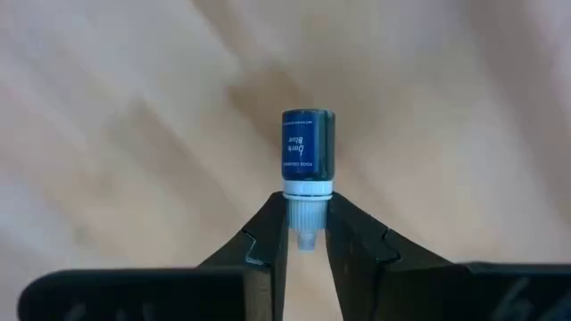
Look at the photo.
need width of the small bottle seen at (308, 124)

Around 16 millimeters across.

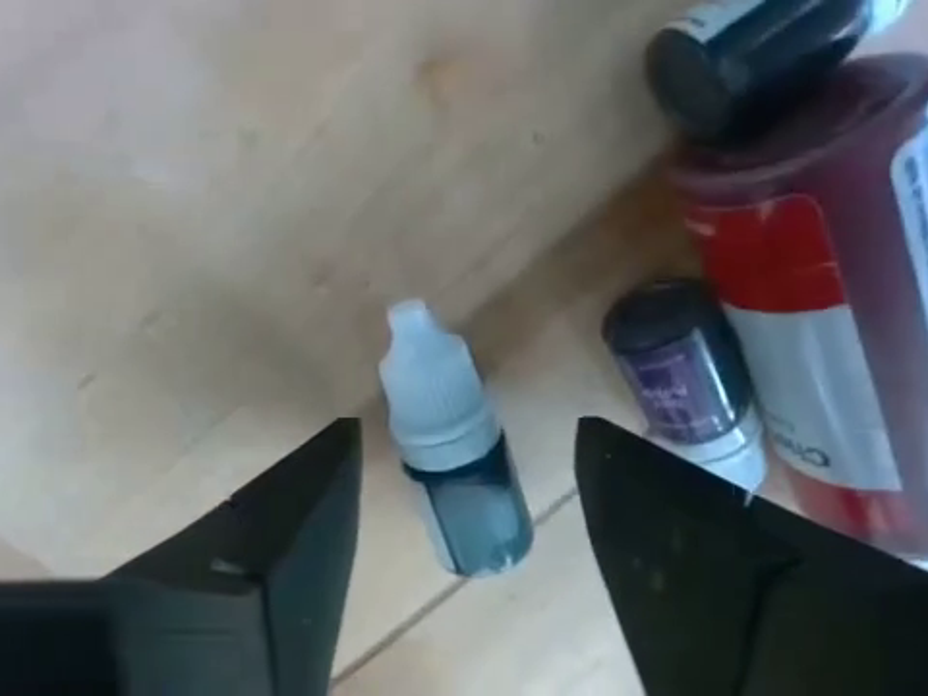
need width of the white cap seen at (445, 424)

Around 15 millimeters across.

